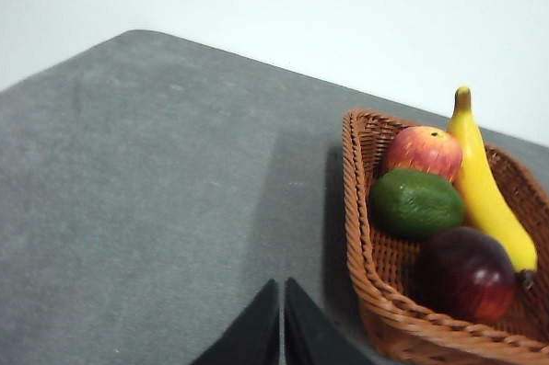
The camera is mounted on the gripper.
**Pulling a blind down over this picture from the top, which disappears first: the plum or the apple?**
the apple

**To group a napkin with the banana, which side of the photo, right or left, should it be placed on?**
right

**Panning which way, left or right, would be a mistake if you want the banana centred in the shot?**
left

